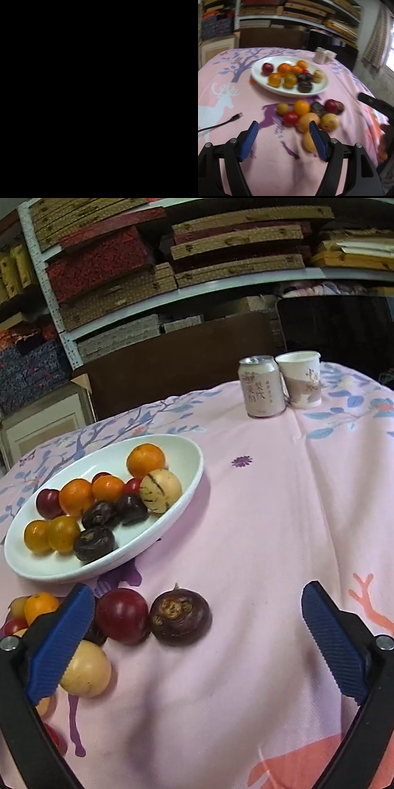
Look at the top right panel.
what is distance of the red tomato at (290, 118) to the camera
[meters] I'd say 0.170 m.
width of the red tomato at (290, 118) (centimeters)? I'd put it at 3.0 cm.
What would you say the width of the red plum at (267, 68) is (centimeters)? Maybe 3.6 cm.
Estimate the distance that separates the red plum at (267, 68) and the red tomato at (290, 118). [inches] The distance is about 6.9 in.
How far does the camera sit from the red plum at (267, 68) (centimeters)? Around 27.1 cm.
